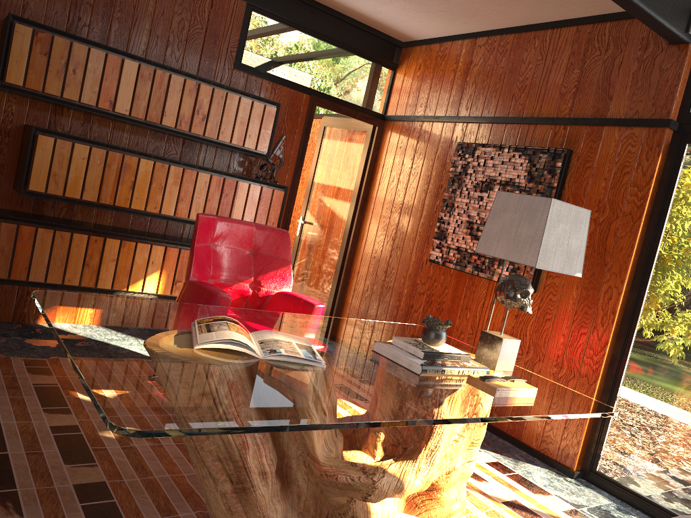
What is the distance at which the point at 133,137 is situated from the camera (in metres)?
3.89

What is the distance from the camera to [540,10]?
3.62 metres

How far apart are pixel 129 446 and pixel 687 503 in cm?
259

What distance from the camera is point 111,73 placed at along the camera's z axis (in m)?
3.44

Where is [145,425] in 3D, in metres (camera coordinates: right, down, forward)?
(-0.40, 0.34, 1.21)

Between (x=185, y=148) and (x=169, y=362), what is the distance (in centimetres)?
274

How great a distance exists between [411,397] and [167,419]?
2.67ft

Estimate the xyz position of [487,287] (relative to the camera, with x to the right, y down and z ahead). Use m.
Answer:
(0.93, 0.19, 3.90)

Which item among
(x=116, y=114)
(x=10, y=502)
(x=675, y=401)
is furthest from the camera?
(x=116, y=114)

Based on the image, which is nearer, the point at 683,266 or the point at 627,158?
the point at 683,266

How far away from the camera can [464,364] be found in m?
2.28

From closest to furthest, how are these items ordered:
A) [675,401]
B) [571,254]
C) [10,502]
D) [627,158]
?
[10,502]
[571,254]
[675,401]
[627,158]

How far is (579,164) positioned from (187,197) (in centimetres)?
241

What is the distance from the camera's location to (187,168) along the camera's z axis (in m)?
3.83

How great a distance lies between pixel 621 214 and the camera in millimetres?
3241

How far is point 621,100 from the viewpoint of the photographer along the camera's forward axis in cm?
333

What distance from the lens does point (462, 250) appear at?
4025 mm

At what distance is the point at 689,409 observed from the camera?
2912 mm

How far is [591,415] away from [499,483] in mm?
974

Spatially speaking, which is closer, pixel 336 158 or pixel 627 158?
pixel 627 158

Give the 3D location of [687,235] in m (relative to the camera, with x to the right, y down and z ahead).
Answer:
(1.73, -0.12, 3.03)

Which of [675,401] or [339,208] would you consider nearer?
[675,401]

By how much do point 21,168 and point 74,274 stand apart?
665 millimetres
